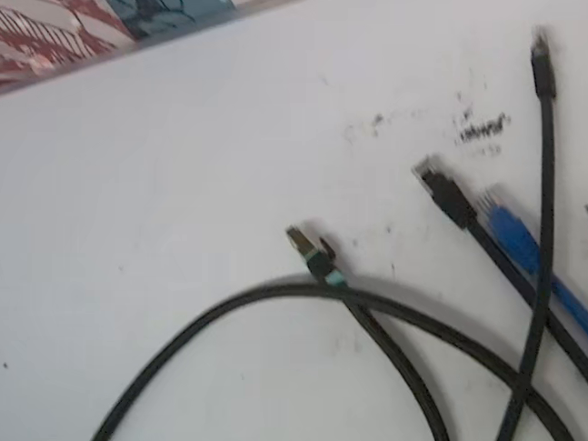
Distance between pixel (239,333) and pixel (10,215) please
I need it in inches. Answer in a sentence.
Measured point to point, pixel (239,333) and pixel (10,215) are 8.1 in apart.
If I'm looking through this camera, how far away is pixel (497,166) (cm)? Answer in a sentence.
From where the picture was taken, pixel (497,166) is about 28.8 cm away.
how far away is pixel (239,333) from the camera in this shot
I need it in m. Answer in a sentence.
Pixel (239,333) is at a depth of 0.316 m.
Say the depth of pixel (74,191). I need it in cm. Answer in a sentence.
In camera coordinates, pixel (74,191) has a depth of 43.5 cm.
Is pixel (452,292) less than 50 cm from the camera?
yes
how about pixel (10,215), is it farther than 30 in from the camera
no
